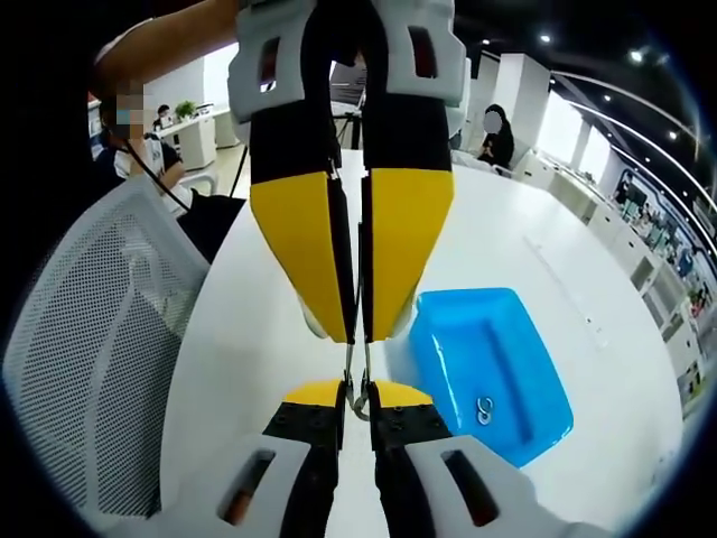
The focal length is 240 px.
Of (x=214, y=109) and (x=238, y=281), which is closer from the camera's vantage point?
(x=238, y=281)

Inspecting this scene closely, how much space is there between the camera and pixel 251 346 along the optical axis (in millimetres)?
199

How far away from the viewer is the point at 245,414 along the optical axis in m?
0.15

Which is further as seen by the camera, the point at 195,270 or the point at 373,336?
the point at 195,270

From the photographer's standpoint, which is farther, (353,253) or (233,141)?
(233,141)

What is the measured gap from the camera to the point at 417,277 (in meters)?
0.06

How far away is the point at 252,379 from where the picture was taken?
17.7cm

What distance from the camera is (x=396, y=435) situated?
0.06 metres

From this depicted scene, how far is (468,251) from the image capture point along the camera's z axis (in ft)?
1.15

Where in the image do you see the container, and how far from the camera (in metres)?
(493, 337), 0.230 metres

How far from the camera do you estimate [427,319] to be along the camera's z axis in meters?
0.18

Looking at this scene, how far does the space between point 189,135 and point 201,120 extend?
0.24 meters

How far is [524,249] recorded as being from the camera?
38.9 cm

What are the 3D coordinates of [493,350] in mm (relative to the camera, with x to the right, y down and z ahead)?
(145, 83, 220)

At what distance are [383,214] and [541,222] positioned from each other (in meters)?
0.70

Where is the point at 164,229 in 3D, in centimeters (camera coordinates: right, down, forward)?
(-22.9, -5.2, 20.1)

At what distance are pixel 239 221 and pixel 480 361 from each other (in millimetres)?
390

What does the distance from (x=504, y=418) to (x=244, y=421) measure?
0.23 metres
